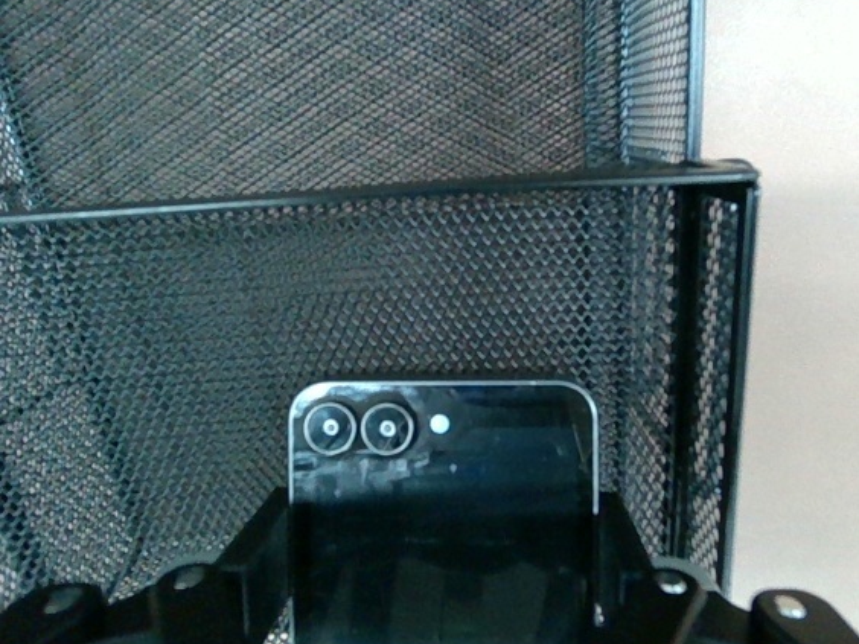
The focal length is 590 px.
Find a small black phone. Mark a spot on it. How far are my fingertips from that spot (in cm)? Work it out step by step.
Where the fingertips would meet: at (452, 513), depth ~ 16.4 cm
Small black phone: at (445, 498), depth ~ 14.2 cm
Forward = object depth - fingertip depth = 14.2 - 16.4 = -2.2 cm
Right of the fingertips ~ 0.0 cm
Down from the fingertips ~ -1.2 cm
Straight-line distance = sqrt(forward**2 + right**2 + down**2) = sqrt((-2.2)**2 + 0.0**2 + (-1.2)**2) = 2.5 cm
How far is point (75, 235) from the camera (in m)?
0.257
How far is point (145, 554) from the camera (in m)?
0.298
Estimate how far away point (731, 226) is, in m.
0.123
